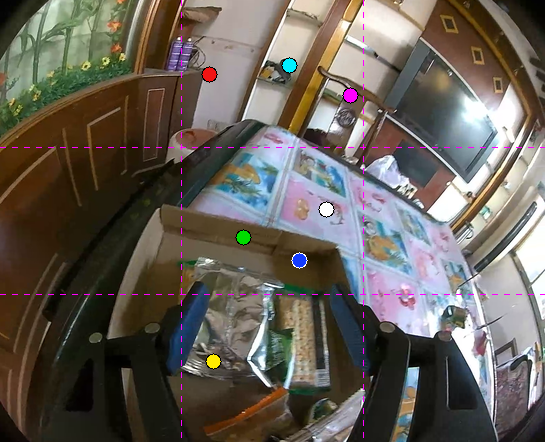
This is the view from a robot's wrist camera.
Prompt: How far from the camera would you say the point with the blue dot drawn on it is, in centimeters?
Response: About 24.5 centimeters

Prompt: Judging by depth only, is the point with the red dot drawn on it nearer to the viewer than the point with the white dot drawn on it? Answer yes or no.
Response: No

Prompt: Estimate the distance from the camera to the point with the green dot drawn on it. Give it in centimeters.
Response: About 22.2 centimeters

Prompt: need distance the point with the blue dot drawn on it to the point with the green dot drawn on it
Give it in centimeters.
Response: About 7.2 centimeters

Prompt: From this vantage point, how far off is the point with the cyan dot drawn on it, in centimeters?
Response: About 112.1 centimeters

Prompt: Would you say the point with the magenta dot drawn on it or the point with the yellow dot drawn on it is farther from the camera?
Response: The point with the magenta dot drawn on it

